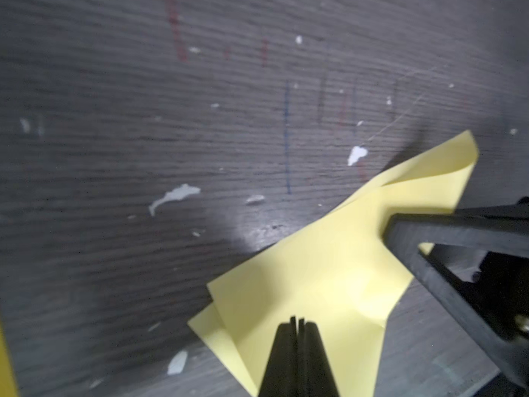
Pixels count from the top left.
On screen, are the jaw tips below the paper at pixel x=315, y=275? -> yes
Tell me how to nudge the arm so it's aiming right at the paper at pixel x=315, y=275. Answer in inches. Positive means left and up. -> [-0.4, +0.2]
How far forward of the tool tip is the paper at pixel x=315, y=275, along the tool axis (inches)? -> 1.0
